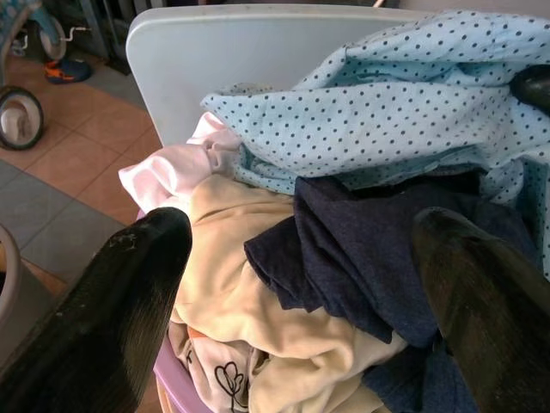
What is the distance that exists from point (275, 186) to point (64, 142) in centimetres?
99.7

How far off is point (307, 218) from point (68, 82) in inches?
47.80

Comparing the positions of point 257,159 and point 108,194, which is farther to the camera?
point 108,194

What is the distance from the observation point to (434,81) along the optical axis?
0.564 ft

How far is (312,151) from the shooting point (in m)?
0.188

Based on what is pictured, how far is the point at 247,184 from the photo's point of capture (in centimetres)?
26.3

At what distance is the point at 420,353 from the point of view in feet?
0.670

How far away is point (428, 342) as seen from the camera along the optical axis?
0.194m

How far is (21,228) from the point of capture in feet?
2.879

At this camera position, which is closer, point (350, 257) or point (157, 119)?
point (350, 257)

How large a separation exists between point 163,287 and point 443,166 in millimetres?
169

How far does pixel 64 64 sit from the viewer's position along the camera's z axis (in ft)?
3.654

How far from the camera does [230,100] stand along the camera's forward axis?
18.6 cm

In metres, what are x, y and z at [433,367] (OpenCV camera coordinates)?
(0.083, 0.087, 0.187)

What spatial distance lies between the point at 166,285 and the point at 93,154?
1058mm

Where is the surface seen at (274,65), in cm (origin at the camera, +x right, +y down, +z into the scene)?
(-0.6, -15.5, 38.1)

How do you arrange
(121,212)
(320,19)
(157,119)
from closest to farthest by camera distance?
1. (320,19)
2. (157,119)
3. (121,212)

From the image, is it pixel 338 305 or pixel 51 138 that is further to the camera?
pixel 51 138

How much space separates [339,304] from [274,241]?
0.052 metres

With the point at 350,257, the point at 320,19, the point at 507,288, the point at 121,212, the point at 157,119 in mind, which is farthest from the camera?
the point at 121,212

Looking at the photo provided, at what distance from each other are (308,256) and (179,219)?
11.5 centimetres

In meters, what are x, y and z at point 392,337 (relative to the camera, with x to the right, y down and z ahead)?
(0.067, 0.079, 0.209)

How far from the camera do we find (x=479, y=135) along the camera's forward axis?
17.5 cm
